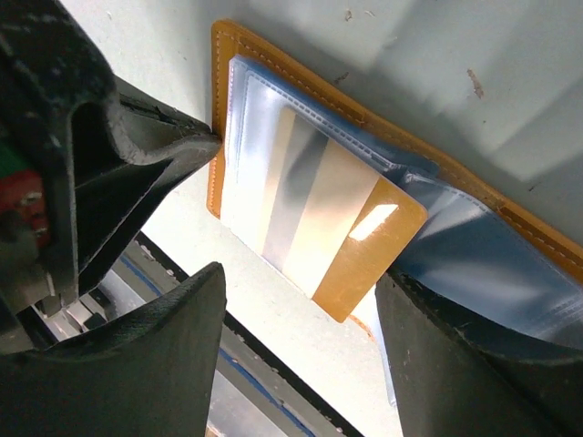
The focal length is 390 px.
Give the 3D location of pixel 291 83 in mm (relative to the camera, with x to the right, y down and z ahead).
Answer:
(0, -41, 120)

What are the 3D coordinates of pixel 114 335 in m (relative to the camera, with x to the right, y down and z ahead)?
(-0.035, 0.023, 0.078)

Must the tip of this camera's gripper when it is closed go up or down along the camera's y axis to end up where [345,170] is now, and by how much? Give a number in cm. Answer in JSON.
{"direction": "up", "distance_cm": 3.2}

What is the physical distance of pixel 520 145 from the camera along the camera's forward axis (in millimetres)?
92

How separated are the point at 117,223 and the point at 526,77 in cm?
11.3

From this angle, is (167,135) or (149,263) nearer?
(167,135)

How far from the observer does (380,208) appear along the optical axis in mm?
116

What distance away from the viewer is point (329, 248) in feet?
0.464

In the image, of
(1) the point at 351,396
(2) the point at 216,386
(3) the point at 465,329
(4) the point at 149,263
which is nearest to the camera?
(3) the point at 465,329

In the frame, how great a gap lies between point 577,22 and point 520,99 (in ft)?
0.058

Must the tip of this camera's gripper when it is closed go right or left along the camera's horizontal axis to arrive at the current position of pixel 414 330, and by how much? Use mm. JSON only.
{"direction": "right", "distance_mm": 27}

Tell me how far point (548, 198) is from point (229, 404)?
47.7cm

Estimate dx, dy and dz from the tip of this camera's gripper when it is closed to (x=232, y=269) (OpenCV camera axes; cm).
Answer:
(-3.9, 1.4, 9.2)

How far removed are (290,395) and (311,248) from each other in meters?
0.216

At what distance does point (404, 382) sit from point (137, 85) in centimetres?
16.4

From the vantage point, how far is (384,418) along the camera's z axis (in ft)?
0.778

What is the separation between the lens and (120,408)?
64 mm

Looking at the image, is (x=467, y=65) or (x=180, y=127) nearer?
(x=467, y=65)

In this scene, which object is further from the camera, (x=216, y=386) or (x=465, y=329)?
(x=216, y=386)

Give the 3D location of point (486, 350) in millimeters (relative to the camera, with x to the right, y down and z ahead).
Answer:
(33, 22, 64)

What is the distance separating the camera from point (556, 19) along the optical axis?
0.074 metres

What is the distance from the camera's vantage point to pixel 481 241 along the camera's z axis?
0.108 metres

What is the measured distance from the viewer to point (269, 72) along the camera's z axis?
0.121m

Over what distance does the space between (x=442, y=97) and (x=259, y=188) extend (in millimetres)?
76

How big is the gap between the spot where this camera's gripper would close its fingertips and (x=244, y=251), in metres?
0.073

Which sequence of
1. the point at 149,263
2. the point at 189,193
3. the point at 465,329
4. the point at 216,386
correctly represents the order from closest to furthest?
the point at 465,329
the point at 189,193
the point at 149,263
the point at 216,386

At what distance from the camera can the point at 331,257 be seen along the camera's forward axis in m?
0.144
